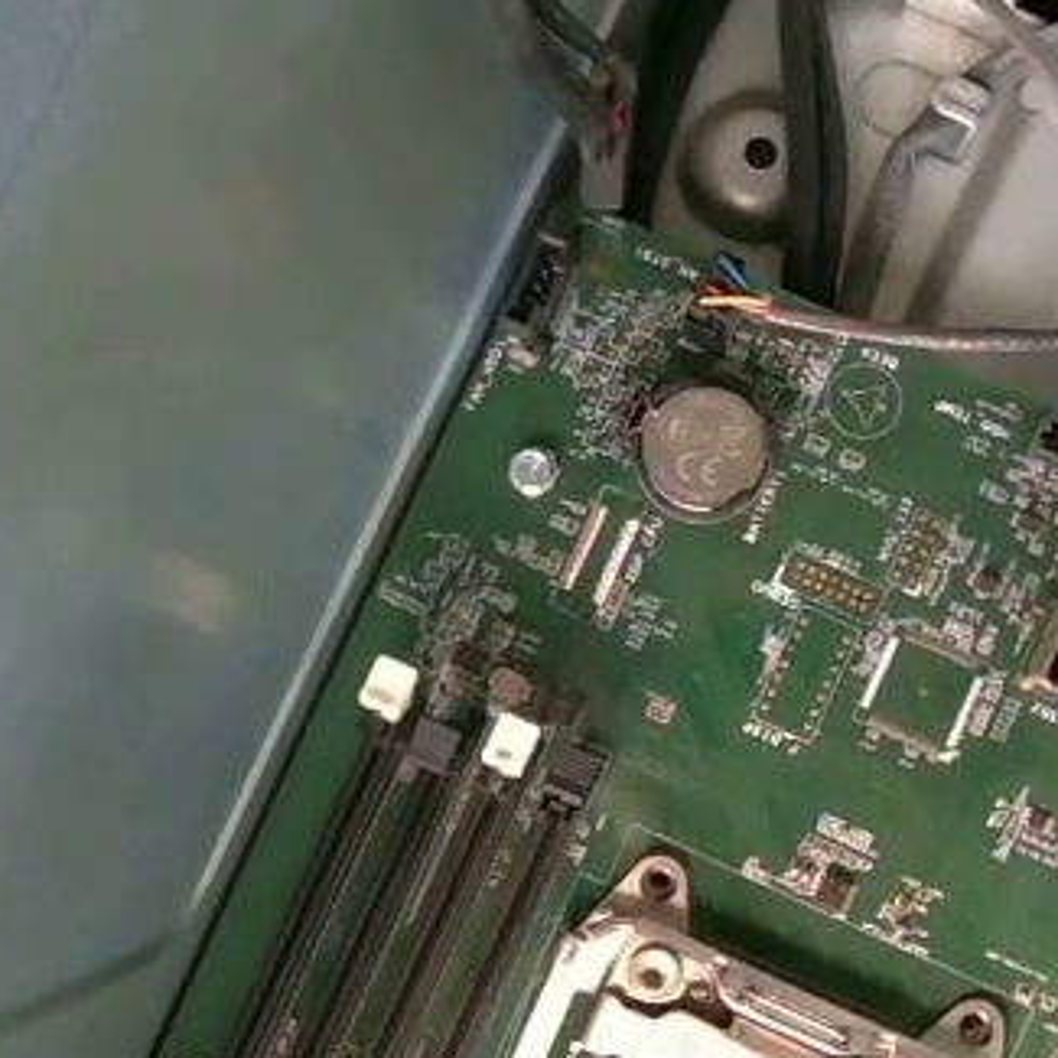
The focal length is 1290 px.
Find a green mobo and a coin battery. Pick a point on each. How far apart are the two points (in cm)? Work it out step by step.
Green mobo: pixel (955, 818), depth: about 20.8 cm
Coin battery: pixel (704, 450), depth: about 20.4 cm
Difference across the image: about 7.1 cm
Depth difference = 20.8 - 20.4 = 0.4 cm
Distance = sqrt(difference across the image^2 + depth difference^2) = sqrt(7.1^2 + 0.4^2) = 7.1 cm
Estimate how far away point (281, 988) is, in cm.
20.5
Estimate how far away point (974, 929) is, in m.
0.208
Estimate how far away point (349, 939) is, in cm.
20.4
